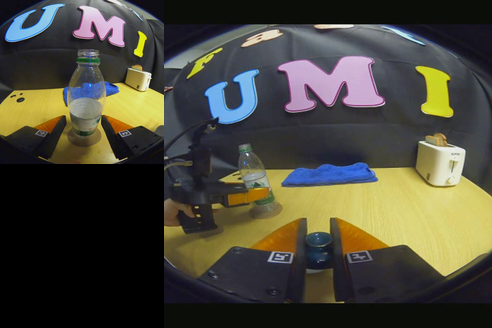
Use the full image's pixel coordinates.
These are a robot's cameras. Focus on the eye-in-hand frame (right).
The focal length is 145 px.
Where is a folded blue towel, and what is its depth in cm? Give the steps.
Position in the image: (330, 174)
Edges: (286, 177), (374, 171)
Span in pixels = √((374 − 286)² + (177 − 171)²) = 88 px
Physical span ≈ 34.7 cm
Distance = focal length × physical span / span in pixels = 145 × 34.7 / 88 = 57.2 cm
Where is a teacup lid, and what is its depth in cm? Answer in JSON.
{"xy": [319, 249], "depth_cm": 9.3}
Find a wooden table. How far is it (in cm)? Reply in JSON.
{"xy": [412, 213], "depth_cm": 29.7}
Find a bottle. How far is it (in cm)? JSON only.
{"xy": [254, 175], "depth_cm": 32.7}
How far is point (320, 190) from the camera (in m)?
0.492
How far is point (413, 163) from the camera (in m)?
0.576
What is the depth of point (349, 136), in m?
0.559
